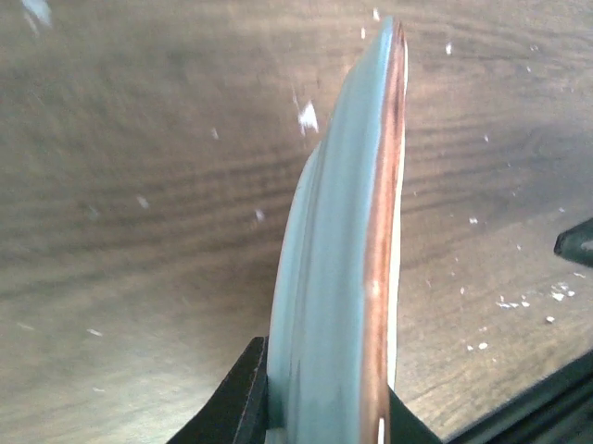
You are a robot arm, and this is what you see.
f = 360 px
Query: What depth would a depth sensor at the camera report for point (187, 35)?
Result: About 22.2 centimeters.
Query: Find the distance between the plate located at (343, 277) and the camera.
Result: About 6.4 centimeters.
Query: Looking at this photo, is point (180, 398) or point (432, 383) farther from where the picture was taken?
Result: Point (432, 383).
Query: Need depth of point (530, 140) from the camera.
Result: About 35.1 centimeters.
